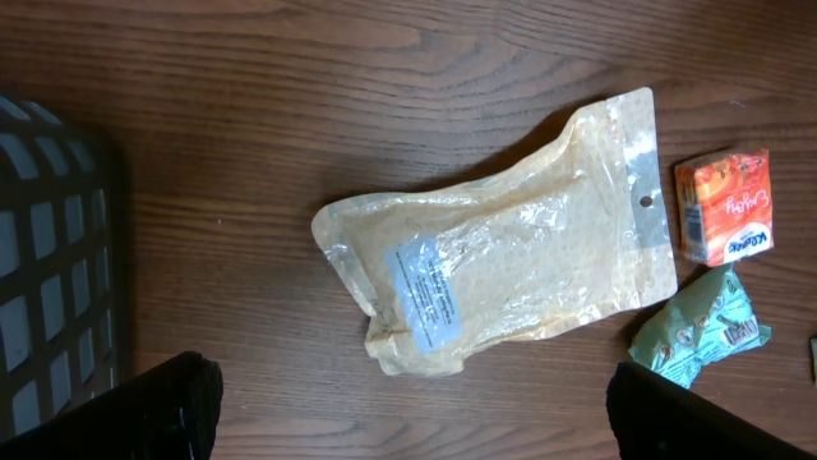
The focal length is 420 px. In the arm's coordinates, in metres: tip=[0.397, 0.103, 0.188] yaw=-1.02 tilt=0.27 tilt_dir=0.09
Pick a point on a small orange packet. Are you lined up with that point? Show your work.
Small orange packet: at (721, 179)
Going straight down, the gripper lands at: (375, 230)
Gap right in the picture ≈ 0.234 m
Gap up in the picture ≈ 0.030 m
Picture right, in the arm's axes = (cos(yaw), sin(yaw)) = (cos(-1.02), sin(-1.02)) = (0.523, -0.852)
Picture up, in the arm's axes = (-sin(yaw), cos(yaw)) = (0.852, 0.523)
Move = gap right * picture right + gap up * picture up = 0.234 * (0.523, -0.852) + 0.030 * (0.852, 0.523) = (0.148, -0.184) m
New position = tip + move = (0.397, 0.103) + (0.148, -0.184) = (0.545, -0.081) m
Length of the move = sqrt(0.148^2 + (-0.184)^2) = 0.236 m
Lined up (within 0.02 m)? 0.236 >= 0.02, so no
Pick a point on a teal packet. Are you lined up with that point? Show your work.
Teal packet: at (702, 330)
Going straight down, the gripper lands at: (375, 230)
Gap right in the picture ≈ 0.234 m
Gap up in the picture ≈ -0.078 m
Picture right, in the arm's axes = (cos(yaw), sin(yaw)) = (cos(-1.02), sin(-1.02)) = (0.523, -0.852)
Picture up, in the arm's axes = (-sin(yaw), cos(yaw)) = (0.852, 0.523)
Move = gap right * picture right + gap up * picture up = 0.234 * (0.523, -0.852) + (-0.078) * (0.852, 0.523) = (0.056, -0.240) m
New position = tip + move = (0.397, 0.103) + (0.056, -0.240) = (0.453, -0.137) m
Length of the move = sqrt(0.056^2 + (-0.240)^2) = 0.246 m
Lined up (within 0.02 m)? 0.246 >= 0.02, so no
